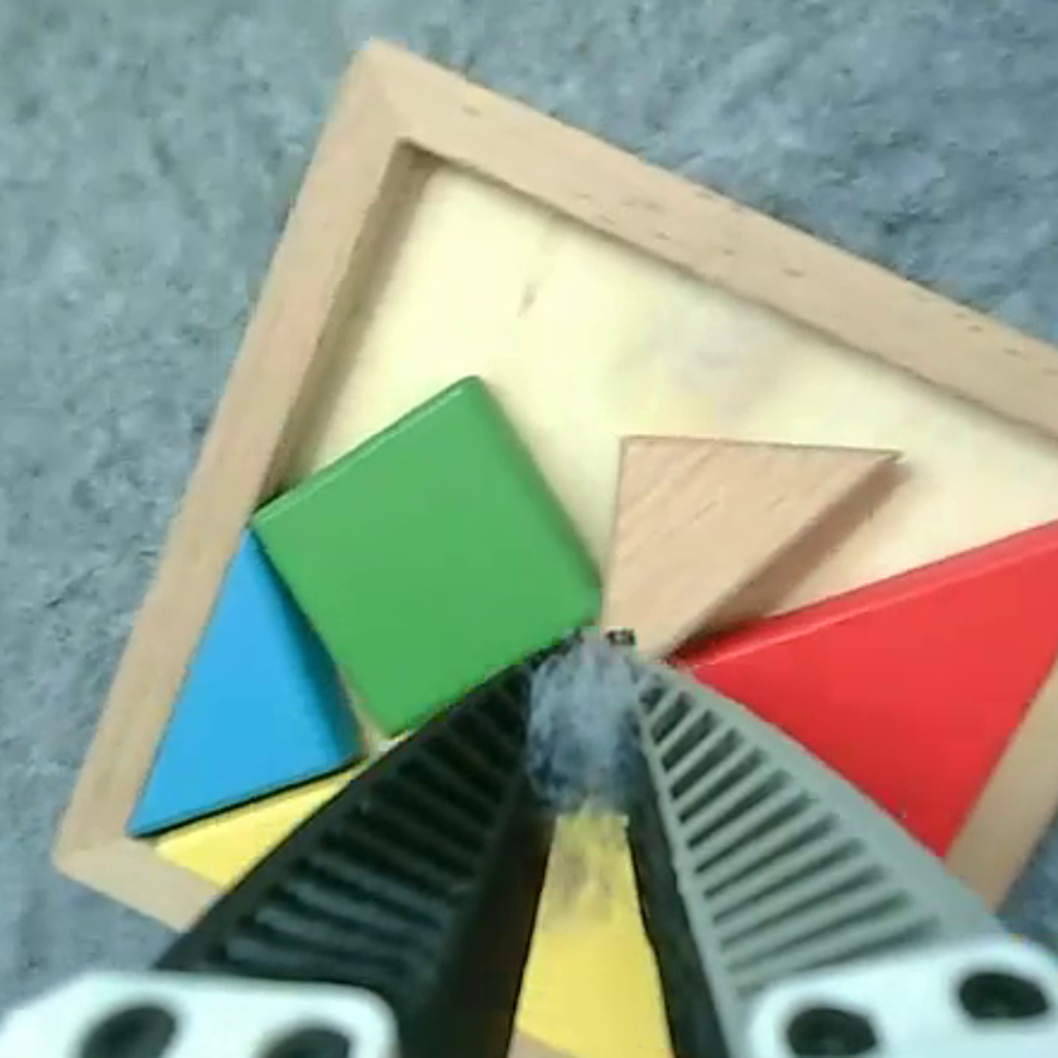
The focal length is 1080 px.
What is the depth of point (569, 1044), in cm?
15.0
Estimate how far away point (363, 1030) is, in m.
0.072
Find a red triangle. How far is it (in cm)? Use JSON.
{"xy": [908, 677], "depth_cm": 13.4}
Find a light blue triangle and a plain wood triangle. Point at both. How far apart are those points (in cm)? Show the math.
Light blue triangle: pixel (262, 720), depth ≈ 14.7 cm
Plain wood triangle: pixel (711, 509), depth ≈ 13.8 cm
Offset in the image plane ≈ 6.7 cm
Depth offset = 14.7 - 13.8 = 0.9 cm
Distance = sqrt(offset in the image plane^2 + depth offset^2) = sqrt(6.7^2 + 0.9^2) = 6.8 cm
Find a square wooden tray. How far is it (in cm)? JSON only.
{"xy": [464, 236], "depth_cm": 14.0}
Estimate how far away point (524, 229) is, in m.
0.139
